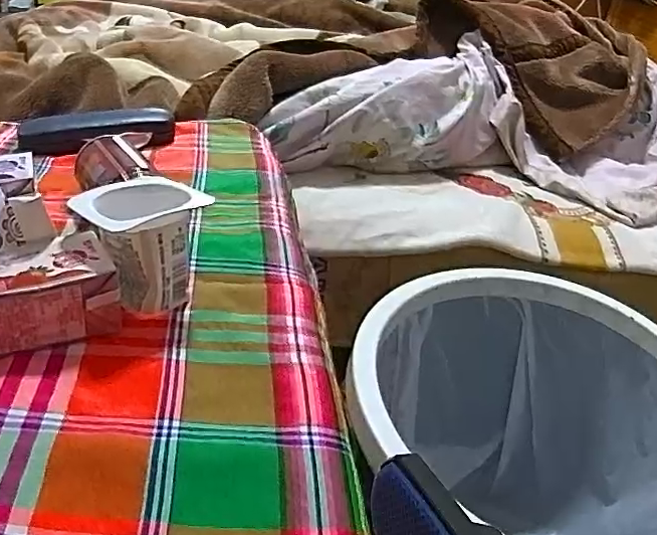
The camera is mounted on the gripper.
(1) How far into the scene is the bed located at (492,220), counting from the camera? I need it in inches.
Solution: Looks like 30.5 inches.
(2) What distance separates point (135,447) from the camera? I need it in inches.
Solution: It's 9.2 inches away.
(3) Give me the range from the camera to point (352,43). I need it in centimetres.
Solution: I'd say 97.1 centimetres.
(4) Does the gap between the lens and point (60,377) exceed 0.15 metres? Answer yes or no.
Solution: Yes
